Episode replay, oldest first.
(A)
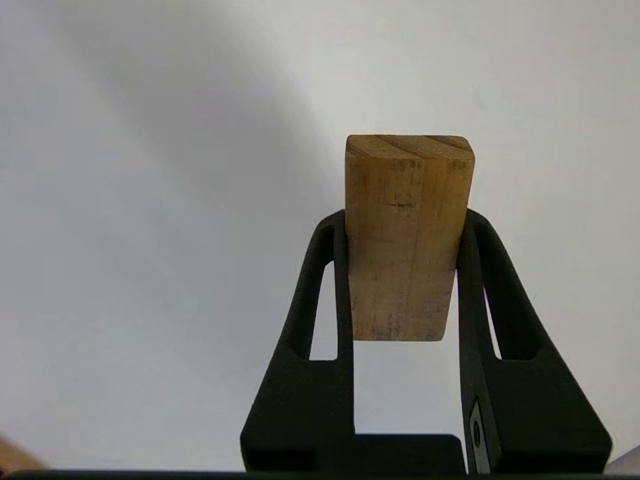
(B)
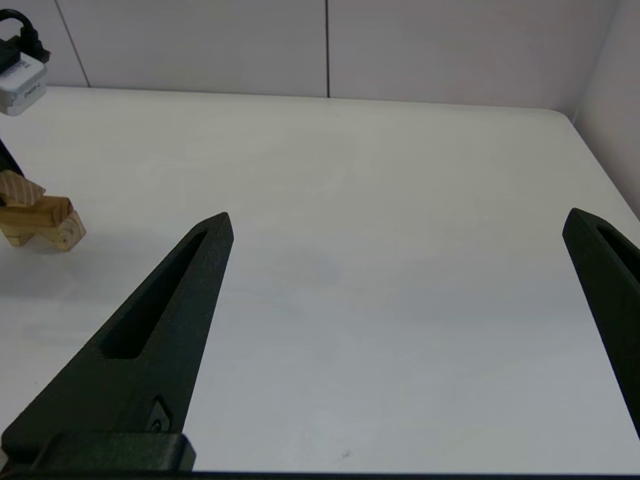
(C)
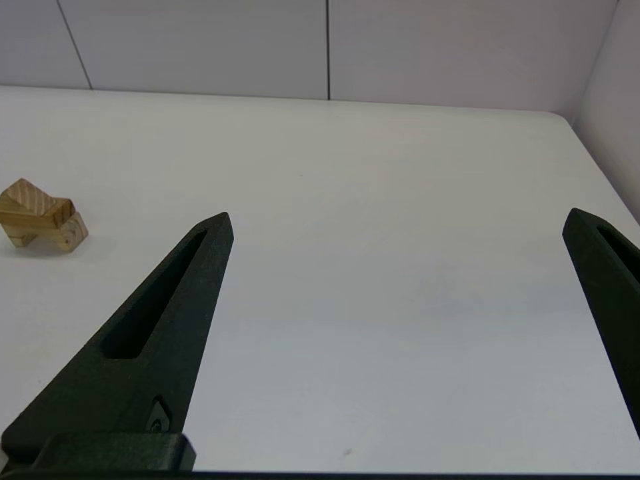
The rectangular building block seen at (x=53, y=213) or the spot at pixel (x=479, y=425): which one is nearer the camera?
It looks like the spot at pixel (x=479, y=425) is nearer.
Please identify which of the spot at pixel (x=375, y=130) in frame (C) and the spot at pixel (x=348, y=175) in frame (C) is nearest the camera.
The closer one is the spot at pixel (x=348, y=175) in frame (C).
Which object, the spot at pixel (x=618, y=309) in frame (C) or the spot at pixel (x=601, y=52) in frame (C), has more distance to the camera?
The spot at pixel (x=601, y=52) in frame (C), by depth.
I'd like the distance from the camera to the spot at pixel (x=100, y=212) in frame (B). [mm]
It's about 469 millimeters away.
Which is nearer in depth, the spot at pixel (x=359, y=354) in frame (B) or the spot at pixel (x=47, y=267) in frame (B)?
The spot at pixel (x=359, y=354) in frame (B) is closer to the camera.
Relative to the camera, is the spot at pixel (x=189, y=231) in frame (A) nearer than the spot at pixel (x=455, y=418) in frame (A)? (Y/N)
Y
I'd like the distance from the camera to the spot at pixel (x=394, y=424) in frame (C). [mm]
Its depth is about 275 millimeters.
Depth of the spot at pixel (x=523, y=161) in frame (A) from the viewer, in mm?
Roughly 304 millimeters from the viewpoint.
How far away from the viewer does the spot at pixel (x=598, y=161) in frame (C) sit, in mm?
Close to 552 millimeters.
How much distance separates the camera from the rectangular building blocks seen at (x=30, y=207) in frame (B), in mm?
Close to 392 millimeters.
